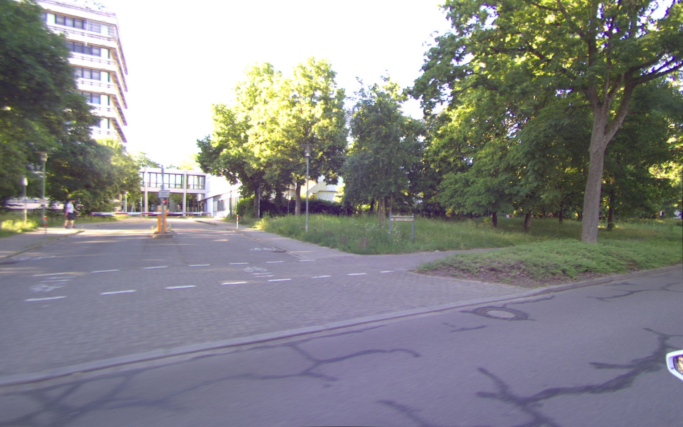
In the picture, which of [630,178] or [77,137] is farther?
[77,137]

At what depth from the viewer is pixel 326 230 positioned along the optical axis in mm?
14681

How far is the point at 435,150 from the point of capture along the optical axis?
78.6 feet

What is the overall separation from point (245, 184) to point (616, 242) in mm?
27434

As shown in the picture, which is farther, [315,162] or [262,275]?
[315,162]

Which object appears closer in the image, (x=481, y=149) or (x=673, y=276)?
(x=673, y=276)

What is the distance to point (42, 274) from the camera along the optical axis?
23.8 feet

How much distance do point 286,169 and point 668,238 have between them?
20.6 m

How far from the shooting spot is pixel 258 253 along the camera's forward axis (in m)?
10.7

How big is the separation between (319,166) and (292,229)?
799 centimetres

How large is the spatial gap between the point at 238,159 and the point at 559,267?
23810 mm

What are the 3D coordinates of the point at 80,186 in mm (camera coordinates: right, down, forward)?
(-22514, -2387, 29898)

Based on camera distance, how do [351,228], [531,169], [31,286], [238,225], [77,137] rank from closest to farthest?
[31,286]
[351,228]
[531,169]
[238,225]
[77,137]

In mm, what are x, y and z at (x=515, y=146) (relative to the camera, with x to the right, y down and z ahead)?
(8847, -3450, 18122)

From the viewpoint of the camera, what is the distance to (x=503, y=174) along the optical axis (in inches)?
739

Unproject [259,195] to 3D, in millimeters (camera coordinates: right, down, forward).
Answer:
(-8117, -1875, 33586)

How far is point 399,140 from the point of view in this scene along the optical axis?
17.2 meters

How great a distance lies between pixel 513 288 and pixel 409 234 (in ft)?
25.1

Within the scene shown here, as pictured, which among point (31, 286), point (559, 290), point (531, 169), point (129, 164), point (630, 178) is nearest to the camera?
point (31, 286)

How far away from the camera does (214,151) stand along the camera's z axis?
98.6 ft

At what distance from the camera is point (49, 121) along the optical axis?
17.5 m

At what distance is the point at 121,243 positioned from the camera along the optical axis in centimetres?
1247

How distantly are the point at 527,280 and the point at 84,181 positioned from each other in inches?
1463
